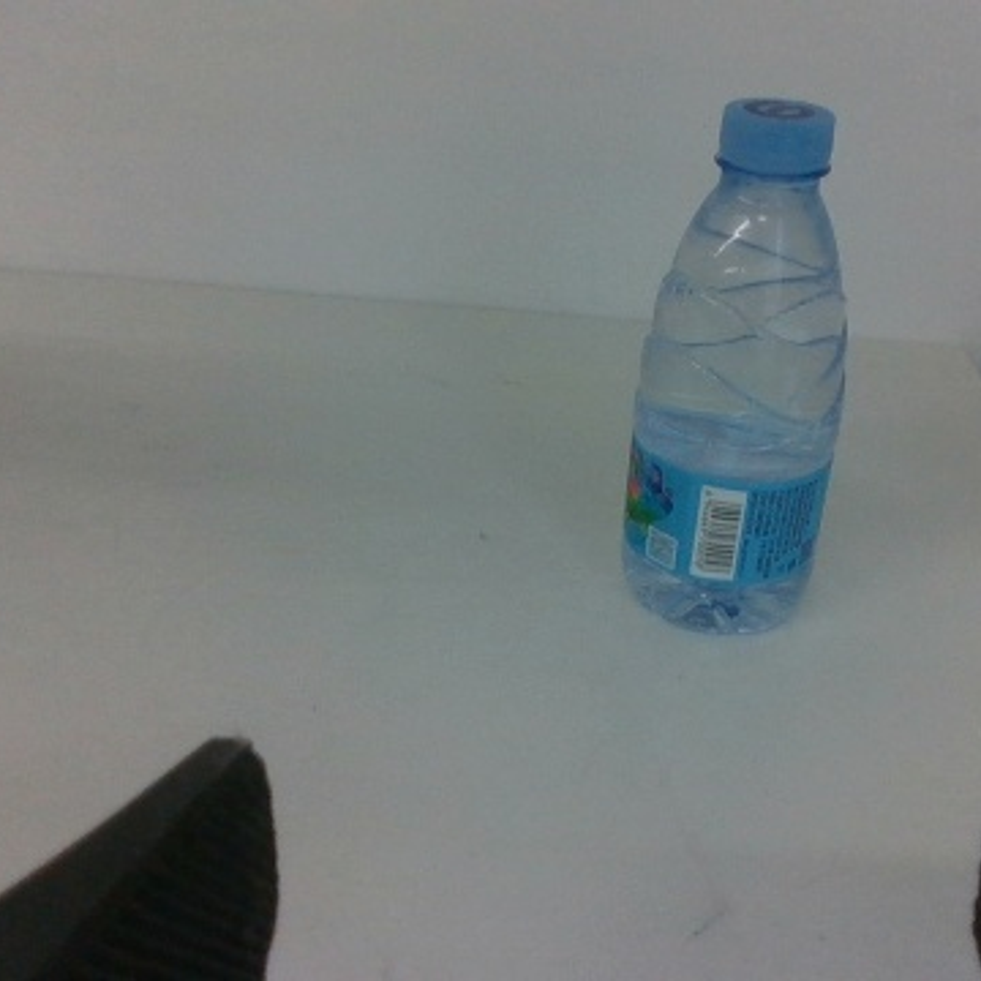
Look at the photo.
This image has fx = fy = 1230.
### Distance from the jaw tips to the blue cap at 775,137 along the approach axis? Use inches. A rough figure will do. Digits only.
10

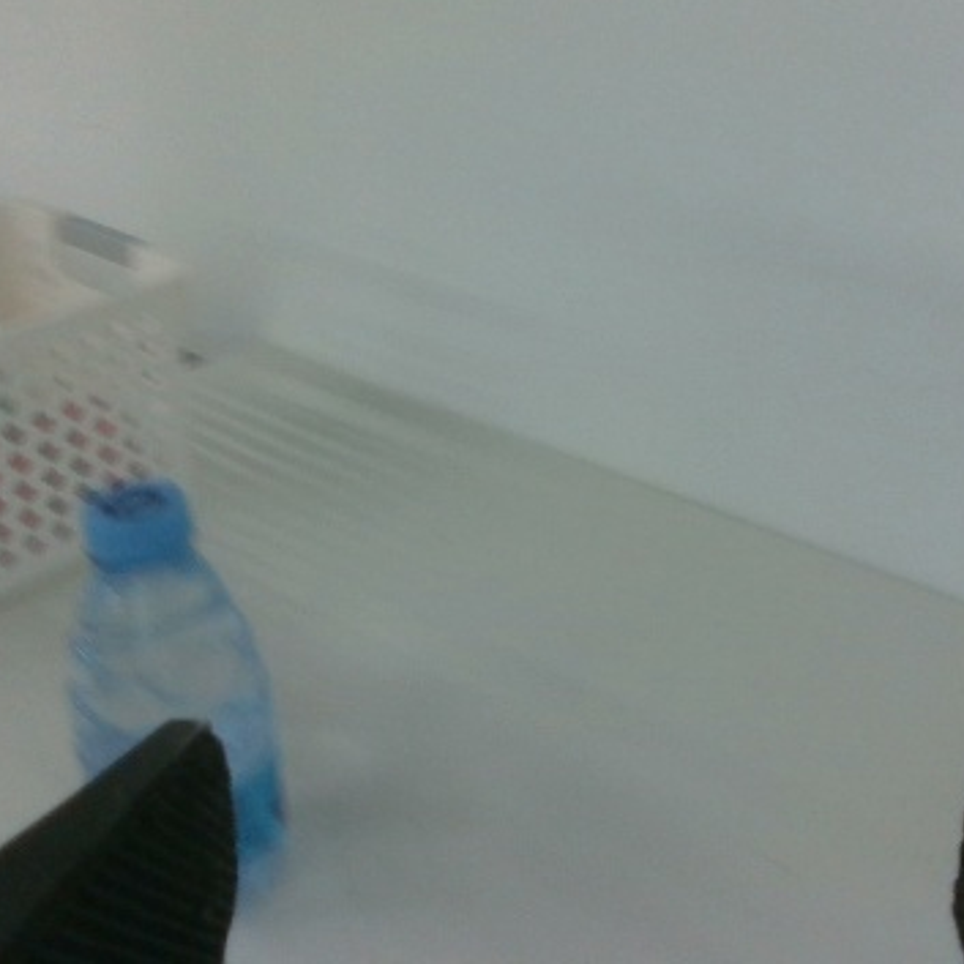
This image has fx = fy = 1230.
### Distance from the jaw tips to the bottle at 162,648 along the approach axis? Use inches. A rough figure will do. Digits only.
10

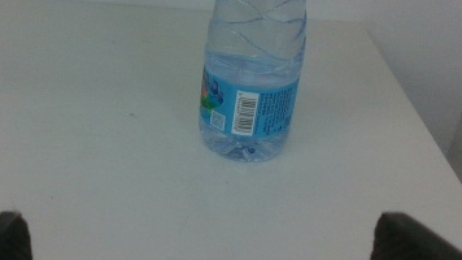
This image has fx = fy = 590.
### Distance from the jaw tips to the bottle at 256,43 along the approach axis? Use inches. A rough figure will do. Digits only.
10

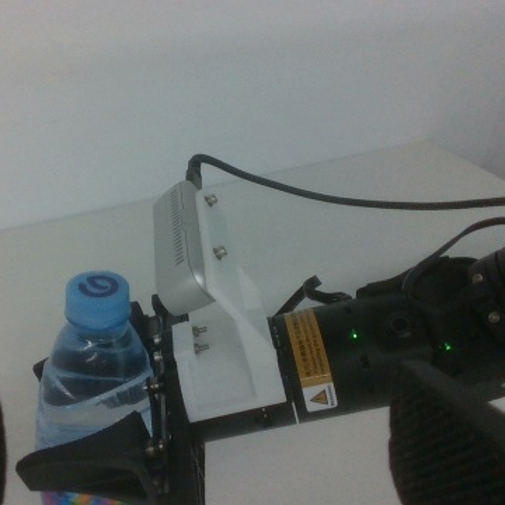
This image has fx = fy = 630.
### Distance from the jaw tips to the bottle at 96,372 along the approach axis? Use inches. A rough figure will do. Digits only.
7

